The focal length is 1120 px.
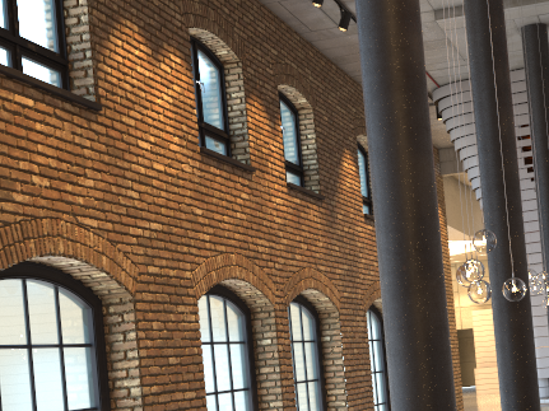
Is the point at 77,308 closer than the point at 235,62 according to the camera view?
Yes

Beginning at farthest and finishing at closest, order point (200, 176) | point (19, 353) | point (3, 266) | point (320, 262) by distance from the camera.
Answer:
point (320, 262)
point (200, 176)
point (19, 353)
point (3, 266)

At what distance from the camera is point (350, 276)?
56.9 feet

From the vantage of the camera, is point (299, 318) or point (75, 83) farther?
point (299, 318)

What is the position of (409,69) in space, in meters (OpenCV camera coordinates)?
(0.77, -0.77, 6.49)

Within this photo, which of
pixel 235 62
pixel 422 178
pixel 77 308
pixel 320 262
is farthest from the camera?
pixel 320 262

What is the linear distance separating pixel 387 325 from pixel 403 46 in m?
1.59

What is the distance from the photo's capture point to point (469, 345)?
4645 centimetres

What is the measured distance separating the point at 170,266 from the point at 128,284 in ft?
3.11

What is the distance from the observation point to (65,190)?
9.33 m

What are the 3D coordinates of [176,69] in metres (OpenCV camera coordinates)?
(-0.99, -1.37, 11.86)

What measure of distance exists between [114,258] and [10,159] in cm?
166

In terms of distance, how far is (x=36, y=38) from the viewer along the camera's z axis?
983 centimetres

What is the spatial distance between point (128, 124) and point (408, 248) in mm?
4847

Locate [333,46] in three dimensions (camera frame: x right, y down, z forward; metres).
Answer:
(0.88, -2.32, 16.97)

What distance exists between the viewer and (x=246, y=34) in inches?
557

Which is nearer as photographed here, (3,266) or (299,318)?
(3,266)

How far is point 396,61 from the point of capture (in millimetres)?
6483

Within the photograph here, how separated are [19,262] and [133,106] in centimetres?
269

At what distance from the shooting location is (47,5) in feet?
33.2

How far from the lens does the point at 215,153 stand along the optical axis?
490 inches

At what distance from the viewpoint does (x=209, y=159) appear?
12.4 metres

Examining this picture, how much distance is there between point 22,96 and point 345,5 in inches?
278
